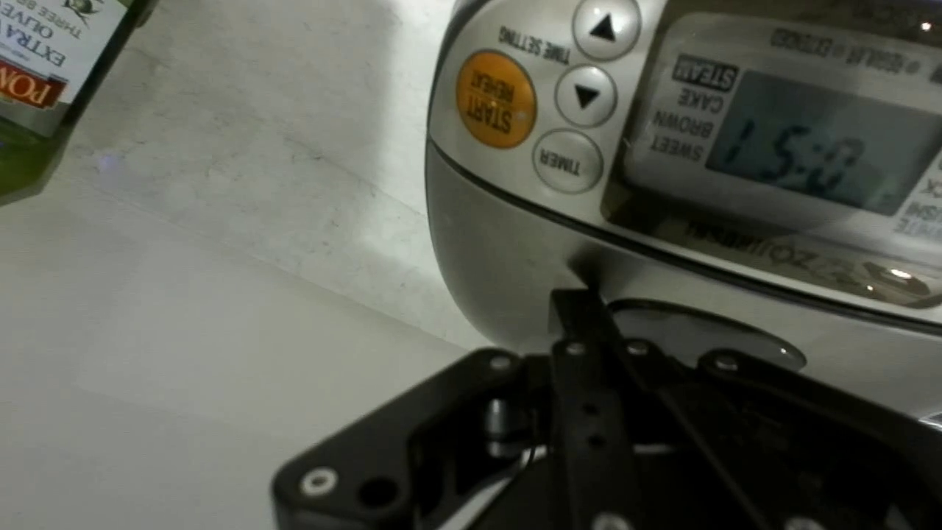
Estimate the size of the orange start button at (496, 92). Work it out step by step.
Physical span ≈ 2.5 cm
Edges: (496, 51), (496, 148)
Apparent span = 148 - 51 = 97 px
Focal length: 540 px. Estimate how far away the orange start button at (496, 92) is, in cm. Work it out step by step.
Depth = focal length · physical span / apparent span = 540 · 2.5 / 97 = 13.9 cm
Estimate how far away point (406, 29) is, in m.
0.407
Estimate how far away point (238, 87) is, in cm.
59.6
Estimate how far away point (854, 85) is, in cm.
11.6
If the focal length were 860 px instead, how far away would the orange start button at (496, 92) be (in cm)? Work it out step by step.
Depth = focal length · physical span / apparent span = 860 · 2.5 / 97 = 22.2 cm
